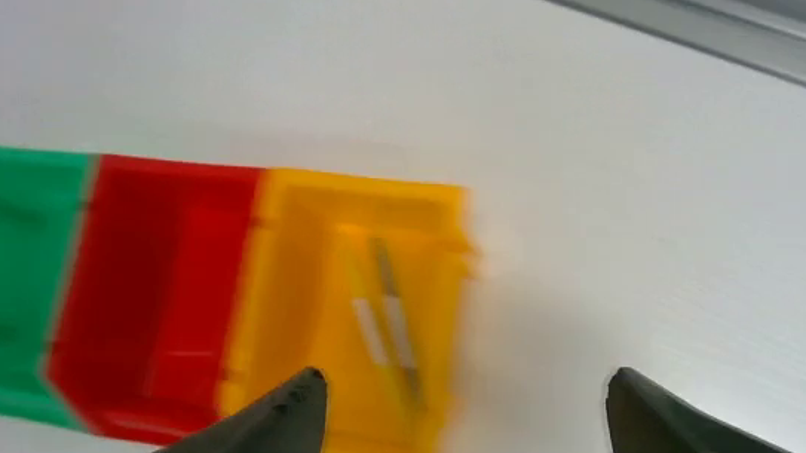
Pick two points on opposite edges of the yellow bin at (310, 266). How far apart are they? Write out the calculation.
Actual span ≈ 12.8 cm
Opposite edges: (237, 308), (455, 346)
Apparent span = sqrt((455 - 237)^2 + (346 - 308)^2) = 221 px
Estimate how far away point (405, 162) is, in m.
0.410
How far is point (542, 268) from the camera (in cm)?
38.1
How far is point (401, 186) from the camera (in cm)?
33.5
